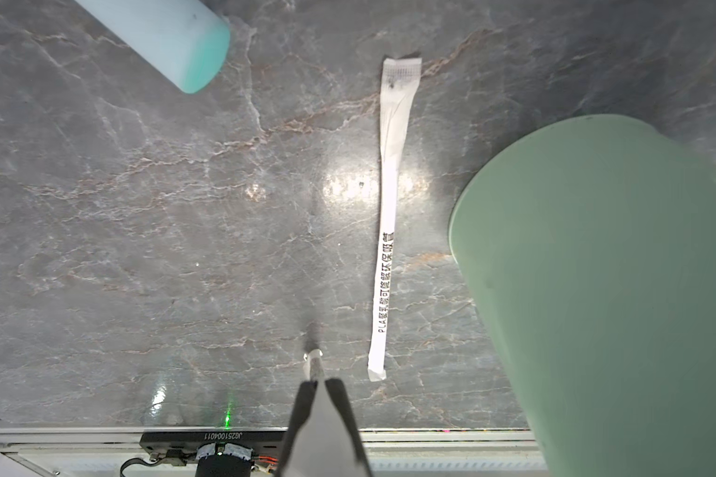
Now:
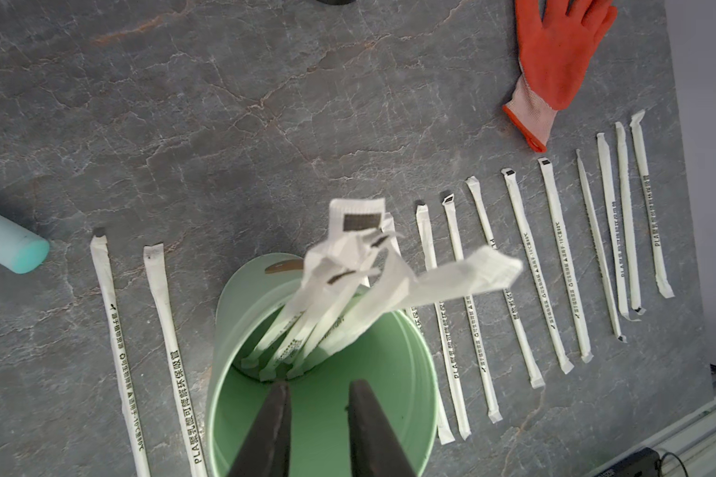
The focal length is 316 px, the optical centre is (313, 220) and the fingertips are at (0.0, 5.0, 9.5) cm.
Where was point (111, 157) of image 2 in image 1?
out of view
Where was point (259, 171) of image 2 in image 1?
out of view
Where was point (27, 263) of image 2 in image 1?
[201, 77]
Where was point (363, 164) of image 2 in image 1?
out of view
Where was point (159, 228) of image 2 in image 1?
[420, 21]
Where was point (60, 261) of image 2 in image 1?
[240, 63]
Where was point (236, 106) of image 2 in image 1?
out of view
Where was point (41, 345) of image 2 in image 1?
[219, 187]
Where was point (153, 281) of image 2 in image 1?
[388, 130]
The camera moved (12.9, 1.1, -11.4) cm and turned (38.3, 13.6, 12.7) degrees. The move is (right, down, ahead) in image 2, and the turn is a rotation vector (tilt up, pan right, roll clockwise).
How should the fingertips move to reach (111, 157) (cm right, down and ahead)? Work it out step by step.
Match in image 1: out of view, so can't triangulate
Depth by eye ≈ 25.1 cm
Right of the camera ≈ -16.0 cm
Down from the camera ≈ -4.8 cm
Offset = (right, down, depth) − fingertips = (-16.0, -4.8, 25.1) − (0.0, 5.0, 9.5) = (-16.0, -9.8, 15.6) cm
Would the fingertips close on that exact spot? no
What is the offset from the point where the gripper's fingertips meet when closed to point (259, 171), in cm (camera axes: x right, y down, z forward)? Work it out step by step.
Match in image 1: out of view, so can't triangulate
Depth by eye ≈ 28.2 cm
Right of the camera ≈ -4.8 cm
Down from the camera ≈ -4.1 cm
Offset = (right, down, depth) − fingertips = (-4.8, -4.1, 28.2) − (0.0, 5.0, 9.5) = (-4.8, -9.1, 18.7) cm
Would the fingertips close on that exact spot? no
